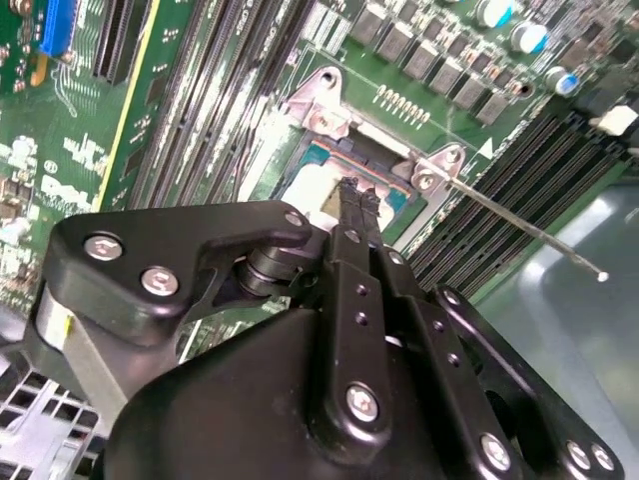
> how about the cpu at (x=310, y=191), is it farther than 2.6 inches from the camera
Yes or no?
yes
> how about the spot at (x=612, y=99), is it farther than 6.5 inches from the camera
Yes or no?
no
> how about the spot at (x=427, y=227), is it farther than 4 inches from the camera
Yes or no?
yes
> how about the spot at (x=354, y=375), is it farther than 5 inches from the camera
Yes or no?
no
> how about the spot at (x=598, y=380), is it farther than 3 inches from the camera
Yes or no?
yes
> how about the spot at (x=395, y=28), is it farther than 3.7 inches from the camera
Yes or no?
yes
